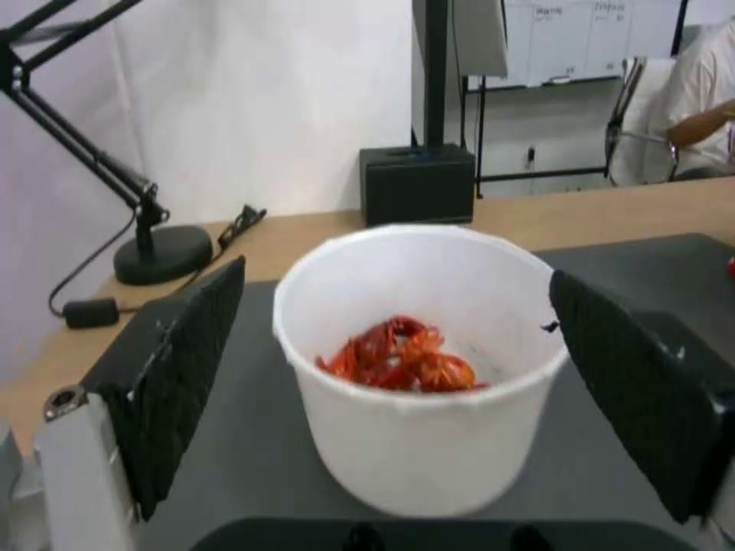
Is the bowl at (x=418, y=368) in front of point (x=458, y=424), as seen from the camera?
Nope.

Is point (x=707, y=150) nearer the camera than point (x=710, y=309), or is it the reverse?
point (x=710, y=309)

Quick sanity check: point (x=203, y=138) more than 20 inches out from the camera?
Yep.

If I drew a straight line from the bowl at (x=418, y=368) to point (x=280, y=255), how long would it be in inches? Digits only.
14.3

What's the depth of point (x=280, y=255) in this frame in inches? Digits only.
24.2

